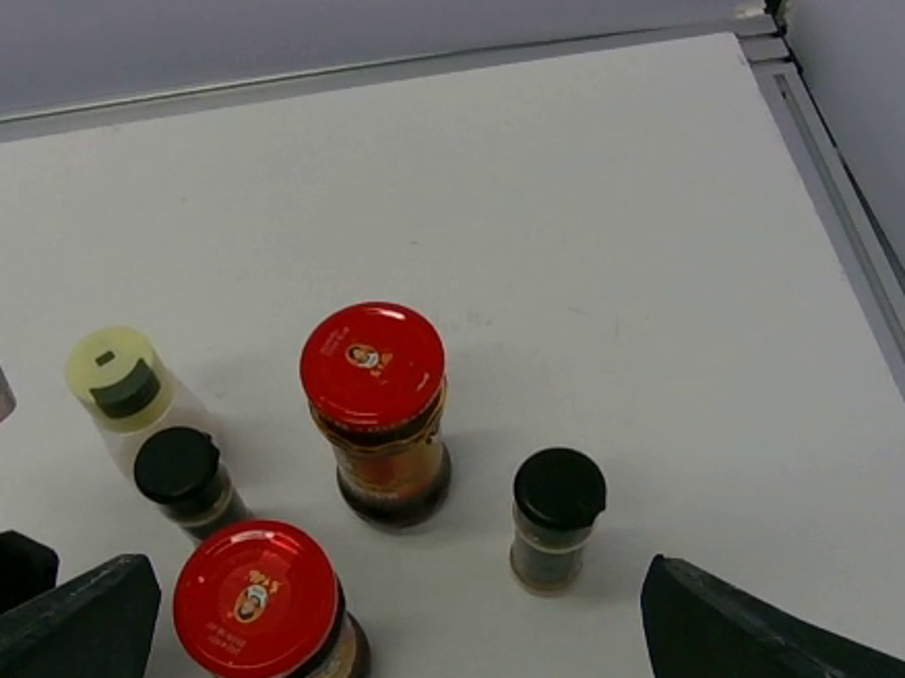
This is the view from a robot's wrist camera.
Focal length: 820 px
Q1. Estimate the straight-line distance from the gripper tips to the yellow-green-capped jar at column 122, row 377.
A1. From the fingertips, the distance to the yellow-green-capped jar at column 122, row 377 comes to 11.7 inches.

